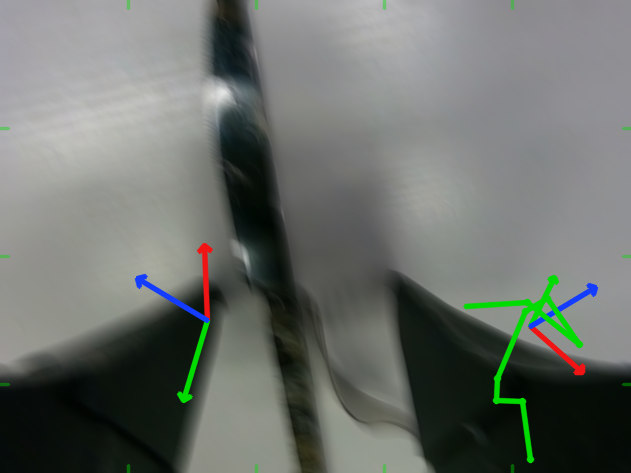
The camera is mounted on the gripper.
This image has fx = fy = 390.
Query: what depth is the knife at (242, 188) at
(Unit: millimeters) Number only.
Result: 130
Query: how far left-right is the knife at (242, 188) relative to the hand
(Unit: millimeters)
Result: 20 to the left
